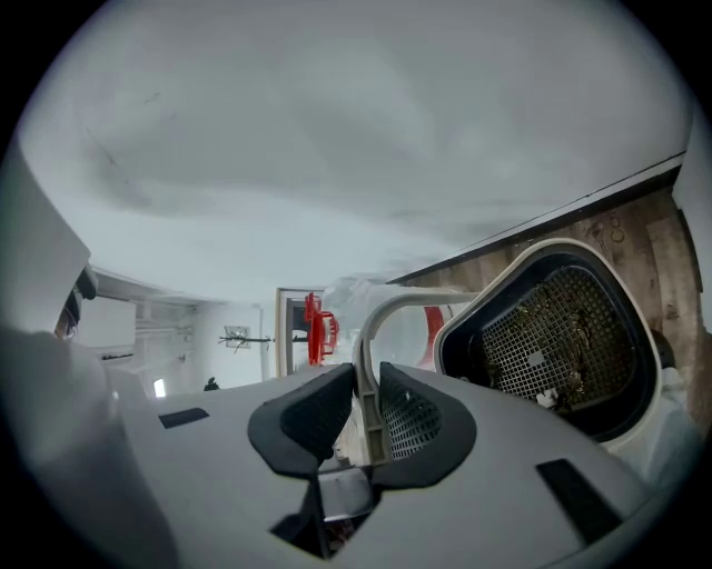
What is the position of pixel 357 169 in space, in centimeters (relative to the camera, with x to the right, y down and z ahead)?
(-0.4, -14.9, 20.4)

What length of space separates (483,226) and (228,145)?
45.3cm

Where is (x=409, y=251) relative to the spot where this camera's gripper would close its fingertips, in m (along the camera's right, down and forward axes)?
(0.153, -0.135, 0.378)

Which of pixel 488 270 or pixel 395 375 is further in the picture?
pixel 488 270

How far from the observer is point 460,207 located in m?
0.25

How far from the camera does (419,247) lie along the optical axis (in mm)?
445

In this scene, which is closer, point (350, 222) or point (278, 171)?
point (278, 171)

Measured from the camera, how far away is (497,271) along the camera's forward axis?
1.357ft

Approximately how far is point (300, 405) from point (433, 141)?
0.816 feet

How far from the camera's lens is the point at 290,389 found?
0.07 m

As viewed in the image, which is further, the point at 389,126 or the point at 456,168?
the point at 456,168

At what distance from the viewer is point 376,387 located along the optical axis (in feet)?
0.33

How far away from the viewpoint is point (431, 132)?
0.447ft

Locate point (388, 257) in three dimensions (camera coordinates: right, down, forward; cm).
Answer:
(9.2, -7.2, 54.0)

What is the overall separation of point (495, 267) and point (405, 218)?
0.34 m

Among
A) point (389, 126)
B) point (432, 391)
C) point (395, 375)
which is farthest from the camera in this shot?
point (389, 126)

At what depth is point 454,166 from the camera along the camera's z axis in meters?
0.17

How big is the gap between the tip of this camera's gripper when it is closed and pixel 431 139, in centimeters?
22.6

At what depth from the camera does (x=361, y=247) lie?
47.4cm

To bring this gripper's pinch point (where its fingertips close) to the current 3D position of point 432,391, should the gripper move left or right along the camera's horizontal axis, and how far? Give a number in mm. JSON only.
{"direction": "right", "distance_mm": 40}

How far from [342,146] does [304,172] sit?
0.07 metres

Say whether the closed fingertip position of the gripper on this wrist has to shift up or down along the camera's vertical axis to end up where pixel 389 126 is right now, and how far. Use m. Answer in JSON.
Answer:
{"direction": "up", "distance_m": 0.211}

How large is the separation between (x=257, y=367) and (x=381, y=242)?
3171mm

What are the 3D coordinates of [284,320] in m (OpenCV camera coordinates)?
(-0.482, 0.261, 0.990)

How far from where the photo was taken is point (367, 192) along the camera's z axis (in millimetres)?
251

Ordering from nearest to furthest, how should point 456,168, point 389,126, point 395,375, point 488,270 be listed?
point 395,375 → point 389,126 → point 456,168 → point 488,270

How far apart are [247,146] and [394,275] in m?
0.66
